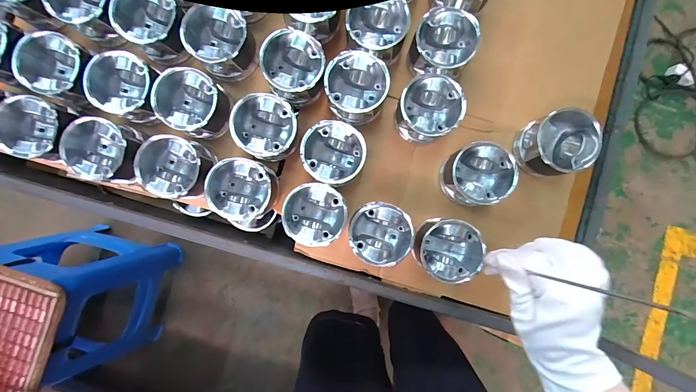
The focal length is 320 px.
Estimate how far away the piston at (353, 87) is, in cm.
51.0
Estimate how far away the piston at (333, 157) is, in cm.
51.0
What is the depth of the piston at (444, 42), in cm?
51.2
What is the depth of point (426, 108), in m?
0.47
